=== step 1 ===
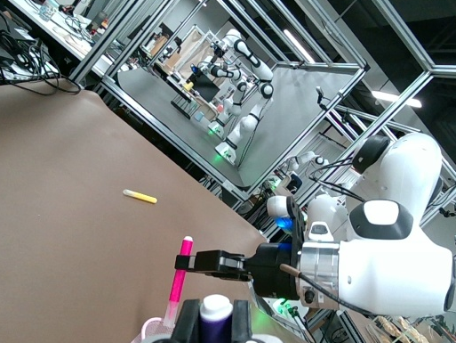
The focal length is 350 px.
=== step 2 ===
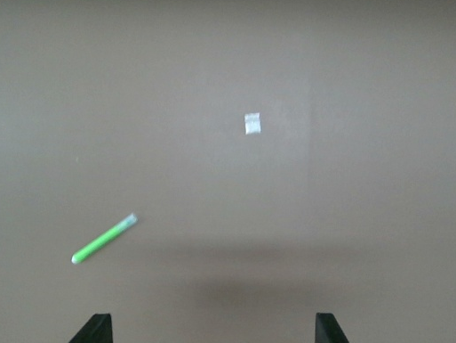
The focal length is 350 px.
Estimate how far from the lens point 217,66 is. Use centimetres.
56.7
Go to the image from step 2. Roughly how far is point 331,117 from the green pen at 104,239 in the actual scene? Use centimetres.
42.4
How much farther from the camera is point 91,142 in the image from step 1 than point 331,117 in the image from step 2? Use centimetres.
57.8
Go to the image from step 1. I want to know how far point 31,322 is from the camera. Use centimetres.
46.0
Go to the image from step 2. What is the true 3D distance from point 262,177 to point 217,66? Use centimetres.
19.4
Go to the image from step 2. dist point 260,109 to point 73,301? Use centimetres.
46.0
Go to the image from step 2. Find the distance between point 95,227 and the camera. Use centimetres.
58.9
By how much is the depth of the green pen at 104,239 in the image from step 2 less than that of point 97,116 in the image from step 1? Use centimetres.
81.5
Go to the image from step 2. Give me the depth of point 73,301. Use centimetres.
59.4
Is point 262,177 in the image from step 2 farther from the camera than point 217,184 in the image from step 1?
No.
